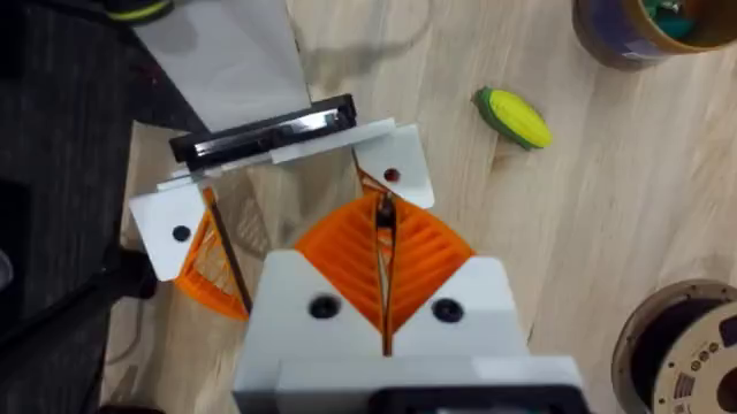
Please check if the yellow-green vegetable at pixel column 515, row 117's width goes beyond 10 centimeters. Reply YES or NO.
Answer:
NO.
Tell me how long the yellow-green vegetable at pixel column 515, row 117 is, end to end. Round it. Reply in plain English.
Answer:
It's 9 centimeters long.
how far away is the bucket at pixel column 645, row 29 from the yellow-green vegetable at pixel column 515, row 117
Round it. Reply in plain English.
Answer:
The distance is about 13 centimeters.
